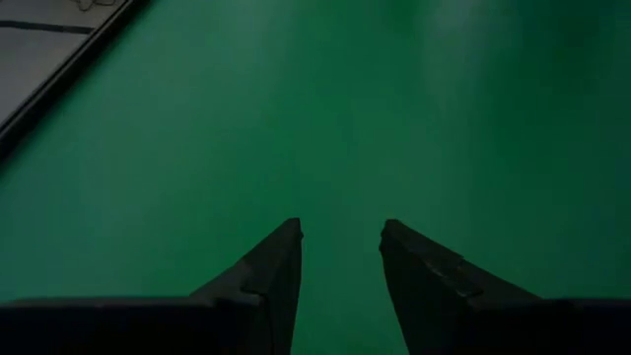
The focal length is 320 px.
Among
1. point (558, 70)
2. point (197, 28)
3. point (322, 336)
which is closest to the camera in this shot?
point (322, 336)

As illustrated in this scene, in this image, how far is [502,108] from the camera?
339 mm

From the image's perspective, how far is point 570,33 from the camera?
0.390 metres

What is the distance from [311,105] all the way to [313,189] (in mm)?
113

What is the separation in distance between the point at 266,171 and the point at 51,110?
1.032 ft

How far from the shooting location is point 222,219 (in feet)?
1.000

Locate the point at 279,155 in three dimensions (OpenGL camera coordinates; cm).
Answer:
(-4.0, 2.7, -33.7)

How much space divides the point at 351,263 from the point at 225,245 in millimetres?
115

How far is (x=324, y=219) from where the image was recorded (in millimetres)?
293

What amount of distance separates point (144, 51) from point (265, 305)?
1.673ft

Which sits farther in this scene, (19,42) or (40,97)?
(19,42)

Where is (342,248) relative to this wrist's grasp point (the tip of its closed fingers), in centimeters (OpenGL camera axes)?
(1.1, -3.9, -16.8)

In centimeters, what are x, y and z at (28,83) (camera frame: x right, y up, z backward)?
(-162.6, 54.7, -177.3)

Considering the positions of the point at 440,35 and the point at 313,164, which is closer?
the point at 313,164

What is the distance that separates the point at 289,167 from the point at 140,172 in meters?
0.164

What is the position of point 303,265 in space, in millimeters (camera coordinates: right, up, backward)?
(-13, -73, -273)

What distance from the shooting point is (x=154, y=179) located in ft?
1.106

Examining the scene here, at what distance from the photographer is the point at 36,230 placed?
319mm

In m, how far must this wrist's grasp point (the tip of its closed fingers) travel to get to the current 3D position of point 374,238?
0.177

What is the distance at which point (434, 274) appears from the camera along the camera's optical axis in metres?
0.068

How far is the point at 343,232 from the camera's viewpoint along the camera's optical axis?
0.936 ft

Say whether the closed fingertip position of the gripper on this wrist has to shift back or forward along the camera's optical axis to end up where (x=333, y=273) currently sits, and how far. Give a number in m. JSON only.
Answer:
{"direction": "forward", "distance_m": 0.157}

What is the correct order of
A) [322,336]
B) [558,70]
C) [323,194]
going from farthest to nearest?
[558,70] > [323,194] > [322,336]

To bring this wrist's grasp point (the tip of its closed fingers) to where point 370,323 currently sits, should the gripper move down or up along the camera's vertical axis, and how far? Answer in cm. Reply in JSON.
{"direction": "down", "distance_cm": 9.1}

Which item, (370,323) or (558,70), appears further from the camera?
(558,70)

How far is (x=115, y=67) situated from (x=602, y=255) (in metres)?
0.589

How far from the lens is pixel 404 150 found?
12.73 inches
